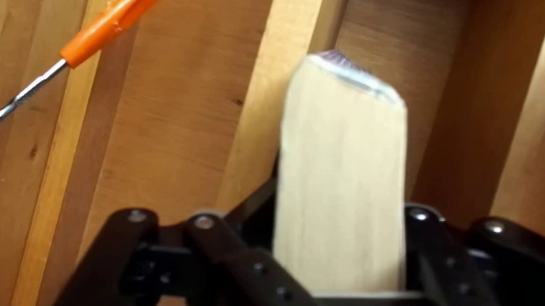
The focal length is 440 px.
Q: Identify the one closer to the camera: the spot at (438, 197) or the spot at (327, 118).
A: spot at (327, 118)
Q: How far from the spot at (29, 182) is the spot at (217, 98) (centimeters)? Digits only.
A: 13.5
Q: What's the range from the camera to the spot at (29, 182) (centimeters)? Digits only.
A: 27.1
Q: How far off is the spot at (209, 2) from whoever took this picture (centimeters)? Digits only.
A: 30.7
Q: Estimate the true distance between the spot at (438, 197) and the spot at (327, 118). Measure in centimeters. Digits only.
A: 11.5
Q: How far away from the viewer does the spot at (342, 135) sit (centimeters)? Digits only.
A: 13.8
